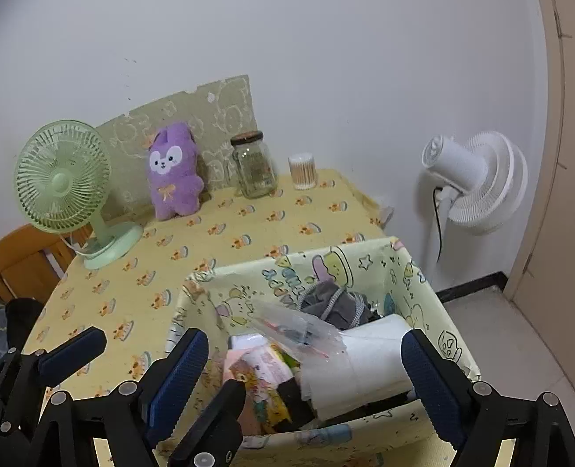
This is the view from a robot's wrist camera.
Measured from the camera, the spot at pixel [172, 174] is 0.558 metres away.
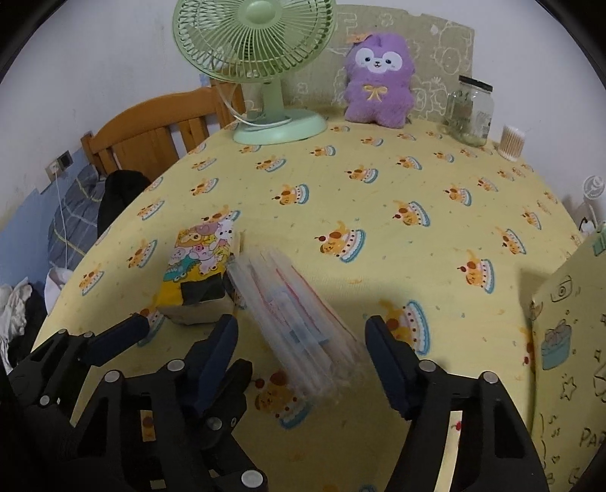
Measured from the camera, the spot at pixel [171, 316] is 0.130 metres away.
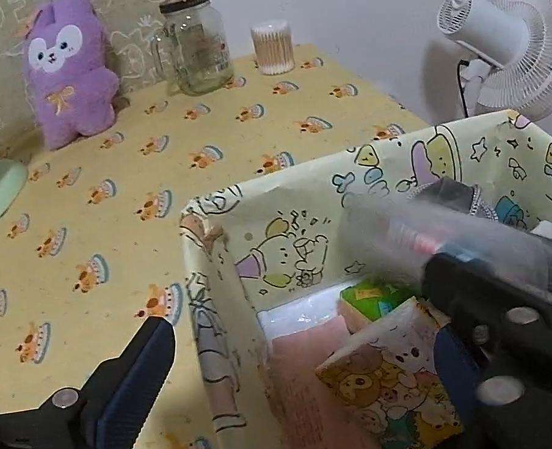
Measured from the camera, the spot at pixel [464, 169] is 0.190 metres away.
